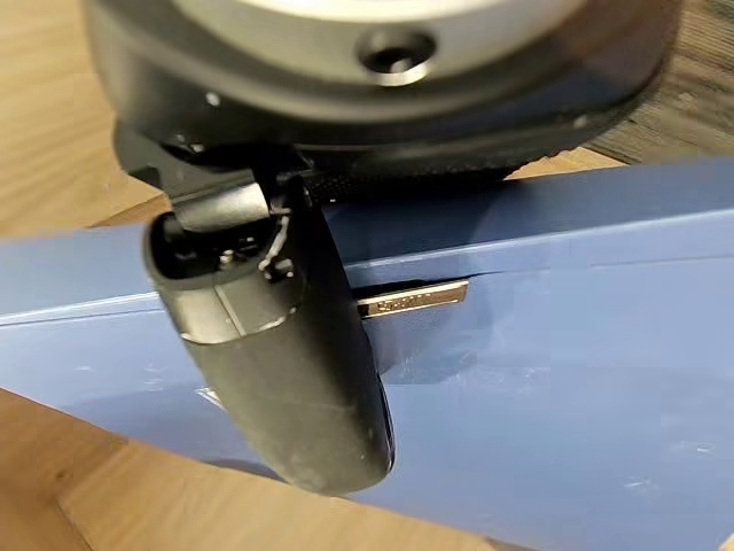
1. Depth of the spot at pixel (276, 254) from the viewer, in m? Leave out the unit.
0.057
2. When you look at this photo, can you tell me which of the two, the spot at pixel (61, 194) or the spot at pixel (603, 327), is positioned farther away from the camera that took it?
spot at pixel (61, 194)
3. Work out how far the spot at pixel (491, 209) is from the camera's viewpoint. Report lengths in m. Leave out the unit.
0.095
4. What's the camera's distance to the spot at pixel (321, 186), in m? Leave out the unit.
0.083
5. Find the distance between the spot at pixel (724, 164) and the camera. Report lengths in m. Leave out the unit.
0.094
6. In this picture, how far from the camera is the spot at pixel (311, 456), in m? Leave out the unit.
0.075
7. How far are the spot at pixel (603, 327) and the spot at pixel (61, 194) from each other, in m? Leave out the unit.
0.418
